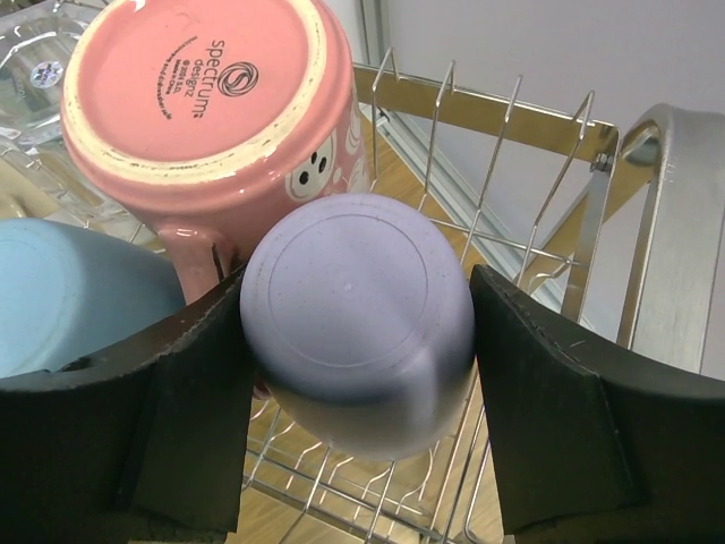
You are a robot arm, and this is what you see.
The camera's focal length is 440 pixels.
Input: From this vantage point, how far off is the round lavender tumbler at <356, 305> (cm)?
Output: Approximately 10.8 cm.
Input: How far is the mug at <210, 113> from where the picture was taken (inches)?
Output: Approximately 4.3 in.
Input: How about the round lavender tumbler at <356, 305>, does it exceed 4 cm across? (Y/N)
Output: Y.
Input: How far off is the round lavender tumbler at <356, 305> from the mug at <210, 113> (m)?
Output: Approximately 0.059 m.
